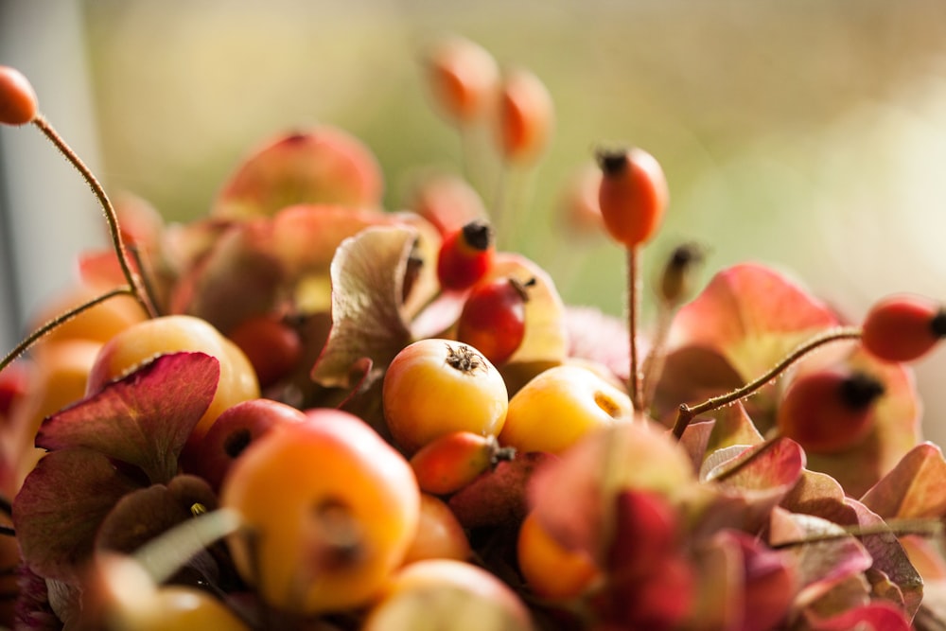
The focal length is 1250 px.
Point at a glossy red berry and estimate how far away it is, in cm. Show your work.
Pixel: (829, 410)
Edges: (779, 426), (883, 392)
Span in the image = √((883 − 779)² + (426 − 392)²) = 109 px
True span ≈ 1.6 cm
Distance = focal length × true span / span in the image = 1250 × 1.6 / 109 = 18.3 cm
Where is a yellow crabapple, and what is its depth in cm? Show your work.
Pixel: (562, 410)
Edges: (499, 432), (623, 392)
Span in the image = √((623 − 499)² + (432 − 392)²) = 130 px
True span ≈ 2.0 cm
Distance = focal length × true span / span in the image = 1250 × 2.0 / 130 = 19.2 cm
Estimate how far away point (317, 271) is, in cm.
22.9
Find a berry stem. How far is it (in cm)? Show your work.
Pixel: (108, 212)
Edges: (38, 113), (155, 316)
Span in the image = √((155 − 38)² + (316 − 113)²) = 234 px
True span ≈ 3.8 cm
Distance = focal length × true span / span in the image = 1250 × 3.8 / 234 = 20.3 cm
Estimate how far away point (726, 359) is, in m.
0.22
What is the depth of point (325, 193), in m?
0.25
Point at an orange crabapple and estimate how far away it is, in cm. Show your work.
Pixel: (321, 513)
Edges: (289, 611), (351, 414)
Span in the image = √((351 − 289)² + (611 − 414)²) = 207 px
True span ≈ 2.6 cm
Distance = focal length × true span / span in the image = 1250 × 2.6 / 207 = 15.7 cm
